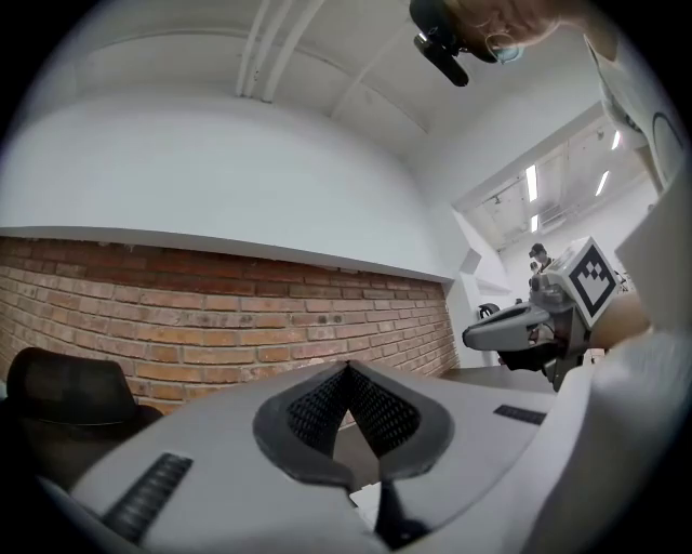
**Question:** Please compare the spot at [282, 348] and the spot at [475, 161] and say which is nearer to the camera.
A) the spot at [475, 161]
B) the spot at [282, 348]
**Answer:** B

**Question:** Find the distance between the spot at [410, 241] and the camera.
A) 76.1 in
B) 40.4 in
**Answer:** B

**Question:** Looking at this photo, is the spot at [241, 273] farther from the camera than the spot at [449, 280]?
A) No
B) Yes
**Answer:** A

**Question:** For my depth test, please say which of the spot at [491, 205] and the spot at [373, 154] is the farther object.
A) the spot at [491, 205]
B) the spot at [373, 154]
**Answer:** A

